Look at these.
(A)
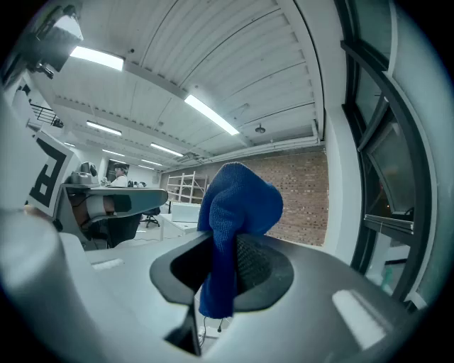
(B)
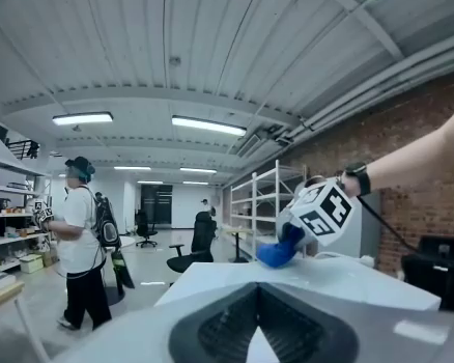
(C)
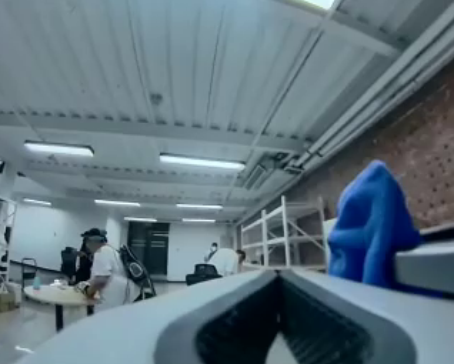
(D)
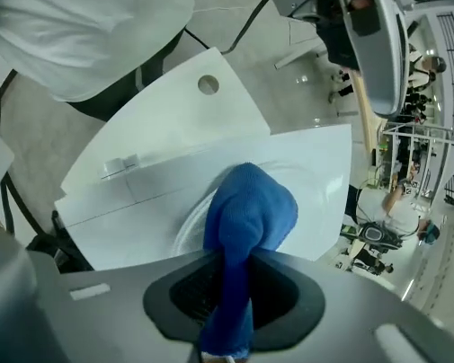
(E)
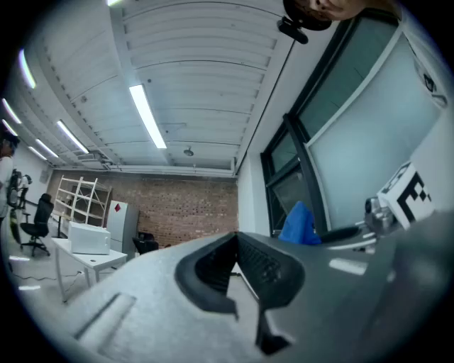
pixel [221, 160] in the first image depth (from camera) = 370 cm
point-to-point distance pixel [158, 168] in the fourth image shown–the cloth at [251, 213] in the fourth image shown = 9 cm
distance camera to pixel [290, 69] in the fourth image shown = 113 cm
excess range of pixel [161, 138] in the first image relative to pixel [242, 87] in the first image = 147 cm
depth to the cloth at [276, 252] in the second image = 31 cm
